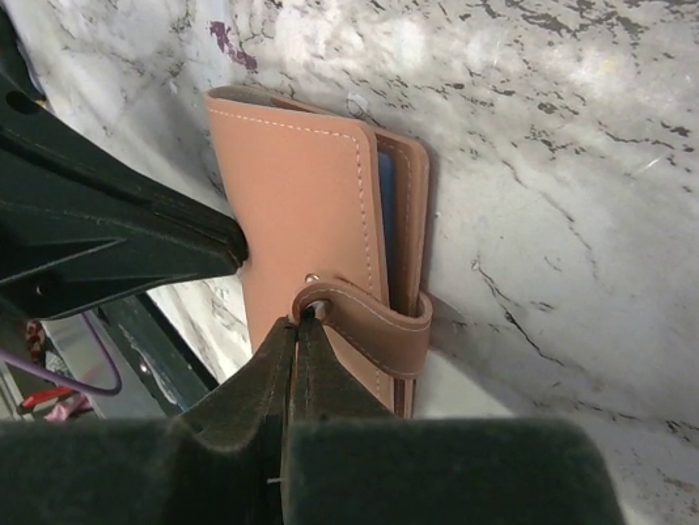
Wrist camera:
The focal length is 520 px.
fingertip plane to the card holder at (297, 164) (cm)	2.2
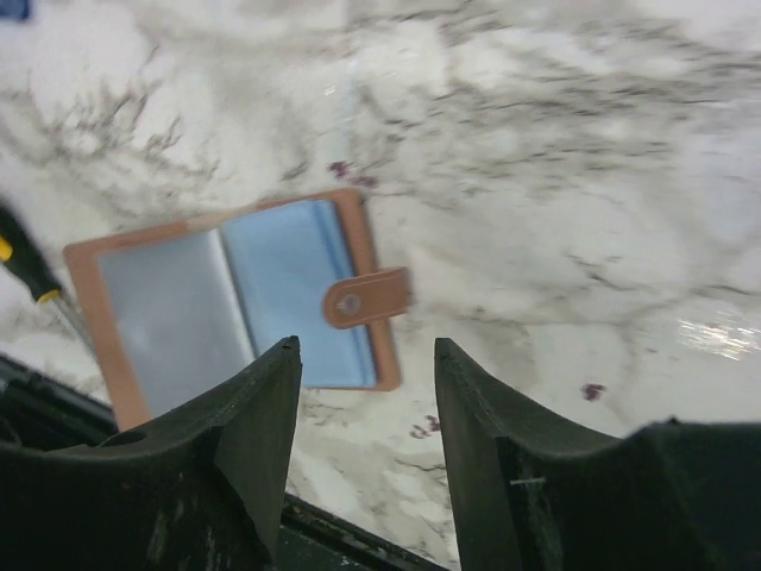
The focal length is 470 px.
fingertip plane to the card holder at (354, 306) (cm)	4.3
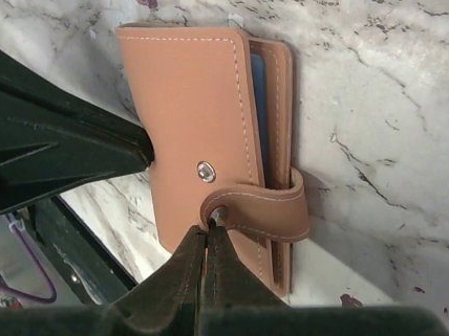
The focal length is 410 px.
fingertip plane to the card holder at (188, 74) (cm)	3.4
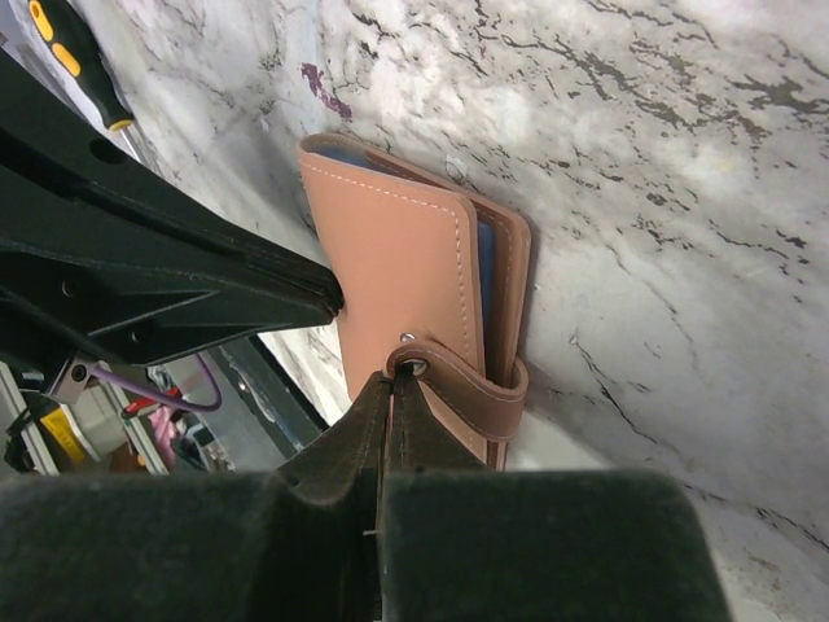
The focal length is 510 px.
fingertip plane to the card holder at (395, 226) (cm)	1.6
